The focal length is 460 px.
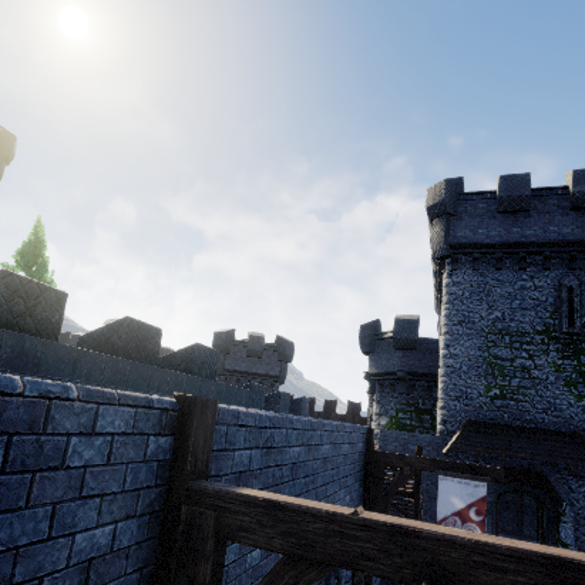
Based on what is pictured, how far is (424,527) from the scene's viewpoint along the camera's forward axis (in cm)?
286

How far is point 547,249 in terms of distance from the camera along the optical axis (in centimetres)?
2210

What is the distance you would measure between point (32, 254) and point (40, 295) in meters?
24.1

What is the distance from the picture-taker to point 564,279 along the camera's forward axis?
2172cm

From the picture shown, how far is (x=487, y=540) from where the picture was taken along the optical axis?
8.96 feet

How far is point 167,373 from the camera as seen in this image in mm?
9661

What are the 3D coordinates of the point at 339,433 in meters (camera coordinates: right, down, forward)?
(0.94, 2.94, 9.29)

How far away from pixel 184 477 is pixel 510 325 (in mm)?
21518

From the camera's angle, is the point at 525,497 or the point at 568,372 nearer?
the point at 568,372

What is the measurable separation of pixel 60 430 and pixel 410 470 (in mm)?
11171

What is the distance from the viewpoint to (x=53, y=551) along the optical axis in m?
2.35

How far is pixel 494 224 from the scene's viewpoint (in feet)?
75.8

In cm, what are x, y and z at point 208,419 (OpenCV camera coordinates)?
(-70, 106, 366)

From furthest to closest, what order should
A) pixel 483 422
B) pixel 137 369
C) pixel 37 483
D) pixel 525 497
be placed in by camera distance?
pixel 525 497, pixel 483 422, pixel 137 369, pixel 37 483

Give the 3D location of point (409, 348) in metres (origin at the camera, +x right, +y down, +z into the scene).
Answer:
(6.74, 3.38, 26.98)

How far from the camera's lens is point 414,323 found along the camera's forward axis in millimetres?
27078

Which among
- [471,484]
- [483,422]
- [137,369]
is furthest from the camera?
[483,422]

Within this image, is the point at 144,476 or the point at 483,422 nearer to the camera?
the point at 144,476

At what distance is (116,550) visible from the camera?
283cm

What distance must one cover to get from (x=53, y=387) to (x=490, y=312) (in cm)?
2261

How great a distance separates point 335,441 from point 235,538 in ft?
20.0

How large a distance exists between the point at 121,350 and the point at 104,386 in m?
1.46
